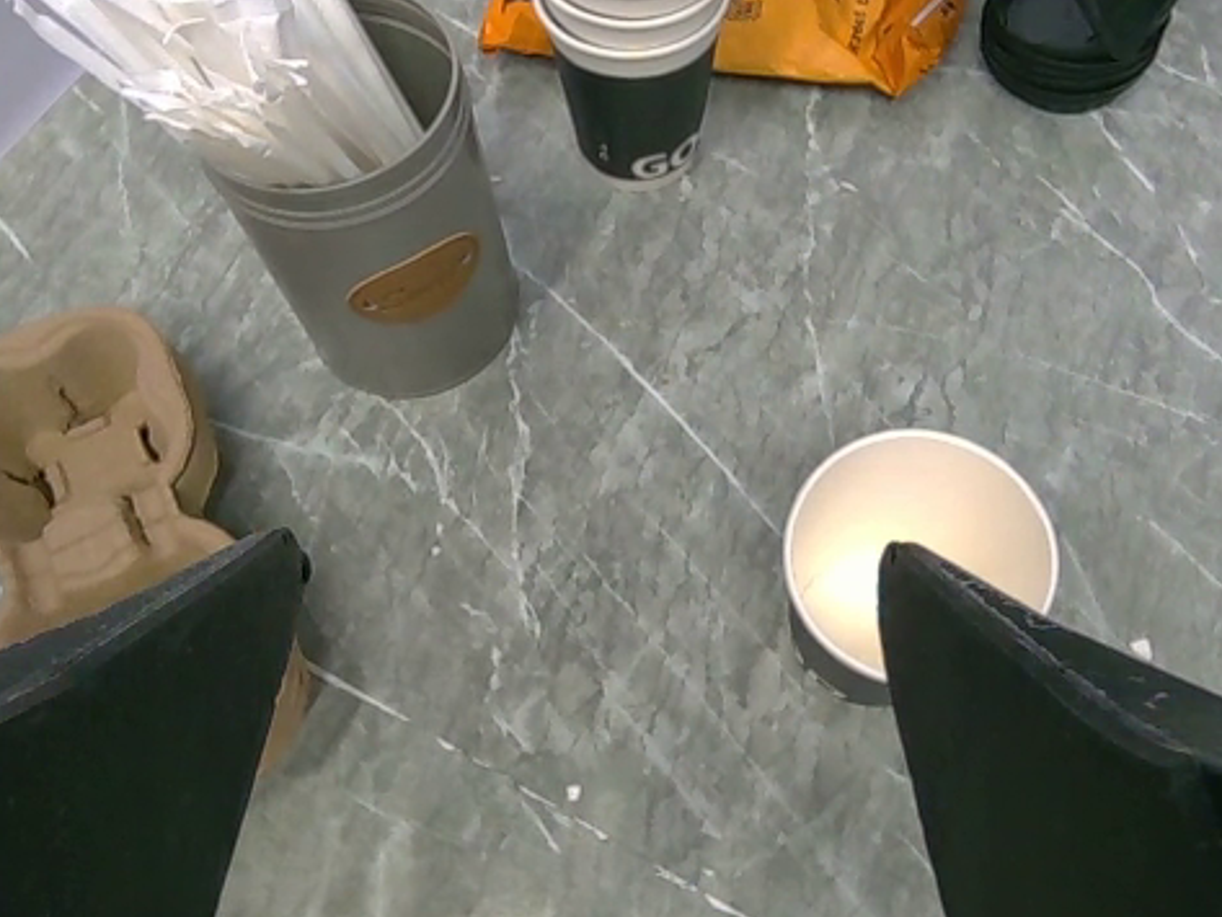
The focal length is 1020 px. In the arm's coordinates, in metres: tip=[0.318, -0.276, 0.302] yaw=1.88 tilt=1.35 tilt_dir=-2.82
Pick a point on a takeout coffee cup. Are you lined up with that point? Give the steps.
Takeout coffee cup: at (933, 489)
Spot straight below the gripper: (650, 812)
Offset right in the picture: about 0.104 m
Offset up in the picture: about 0.098 m
Picture right, in the arm's axes = (cos(yaw), sin(yaw)) = (cos(1.88), sin(1.88)) = (-0.304, 0.953)
Picture up, in the arm's axes = (-sin(yaw), cos(yaw)) = (-0.953, -0.304)
Move = offset right * picture right + offset up * picture up = 0.104 * (-0.304, 0.953) + 0.098 * (-0.953, -0.304) = (-0.125, 0.069) m
New position = tip + move = (0.318, -0.276) + (-0.125, 0.069) = (0.193, -0.207) m
Distance to move = sqrt((-0.125)^2 + 0.069^2) = 0.143 m
Lined up (within 0.02 m)? 0.143 >= 0.02, so no
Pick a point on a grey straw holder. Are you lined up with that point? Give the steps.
Grey straw holder: at (388, 262)
Spot straight below the gripper: (650, 812)
Offset right in the picture: about -0.097 m
Offset up in the picture: about 0.185 m
Picture right, in the arm's axes = (cos(yaw), sin(yaw)) = (cos(1.88), sin(1.88)) = (-0.304, 0.953)
Picture up, in the arm's axes = (-sin(yaw), cos(yaw)) = (-0.953, -0.304)
Move = offset right * picture right + offset up * picture up = -0.097 * (-0.304, 0.953) + 0.185 * (-0.953, -0.304) = (-0.147, -0.149) m
New position = tip + move = (0.318, -0.276) + (-0.147, -0.149) = (0.171, -0.425) m
Distance to move = sqrt((-0.147)^2 + (-0.149)^2) = 0.209 m
Lined up (within 0.02 m)? 0.209 >= 0.02, so no
